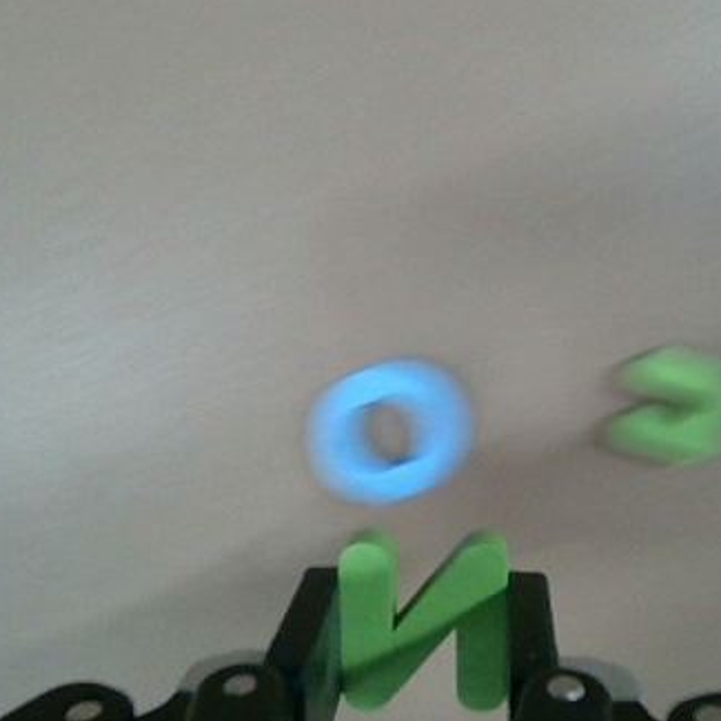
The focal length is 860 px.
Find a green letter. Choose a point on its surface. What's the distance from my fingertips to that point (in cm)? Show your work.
Where the fingertips would meet: at (423, 645), depth ≈ 16.4 cm
Green letter: at (389, 644), depth ≈ 14.6 cm
Forward = object depth - fingertip depth = 14.6 - 16.4 = -1.8 cm
Right of the fingertips ≈ -0.5 cm
Down from the fingertips ≈ -0.7 cm
Straight-line distance = √(forward² + right² + down²) = √((-1.8)² + (-0.5)² + (-0.7)²) = 2.0 cm
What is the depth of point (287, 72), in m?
0.20
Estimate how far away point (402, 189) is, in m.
0.20
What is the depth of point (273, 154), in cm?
20.2
